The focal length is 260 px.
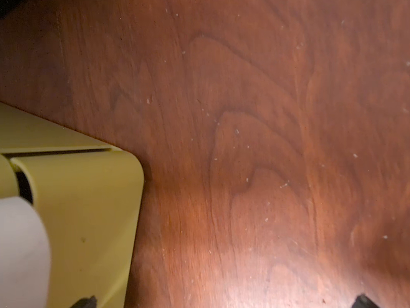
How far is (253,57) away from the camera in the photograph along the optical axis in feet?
0.405

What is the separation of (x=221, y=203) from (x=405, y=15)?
0.351 ft

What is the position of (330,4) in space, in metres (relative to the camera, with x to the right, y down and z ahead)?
(0.053, -0.058, 0.107)

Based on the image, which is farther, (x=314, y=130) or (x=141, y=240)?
(x=141, y=240)

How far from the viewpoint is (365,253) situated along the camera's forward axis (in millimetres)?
103

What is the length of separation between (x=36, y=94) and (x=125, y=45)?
0.285 feet

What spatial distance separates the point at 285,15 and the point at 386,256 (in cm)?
10.6

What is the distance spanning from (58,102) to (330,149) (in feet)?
0.581

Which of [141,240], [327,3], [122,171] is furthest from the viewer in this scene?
[141,240]

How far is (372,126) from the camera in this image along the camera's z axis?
0.101m

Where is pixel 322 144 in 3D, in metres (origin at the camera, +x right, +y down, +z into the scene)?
(0.052, -0.004, 0.110)

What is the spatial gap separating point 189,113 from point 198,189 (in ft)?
0.125

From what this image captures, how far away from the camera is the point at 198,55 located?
0.137m

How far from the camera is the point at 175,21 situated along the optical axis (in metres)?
0.142

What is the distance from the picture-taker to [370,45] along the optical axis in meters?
0.101

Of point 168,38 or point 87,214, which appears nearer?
point 87,214

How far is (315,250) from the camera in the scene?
4.45 inches

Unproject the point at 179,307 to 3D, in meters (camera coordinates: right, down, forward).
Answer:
(-0.014, 0.084, 0.150)

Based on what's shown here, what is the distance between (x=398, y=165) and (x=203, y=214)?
0.093 metres

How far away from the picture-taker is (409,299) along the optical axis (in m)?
0.096

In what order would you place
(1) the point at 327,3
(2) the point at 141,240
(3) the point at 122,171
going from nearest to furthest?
(1) the point at 327,3, (3) the point at 122,171, (2) the point at 141,240

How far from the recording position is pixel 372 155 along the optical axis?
0.101 meters

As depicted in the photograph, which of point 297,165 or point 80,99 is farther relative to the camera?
point 80,99
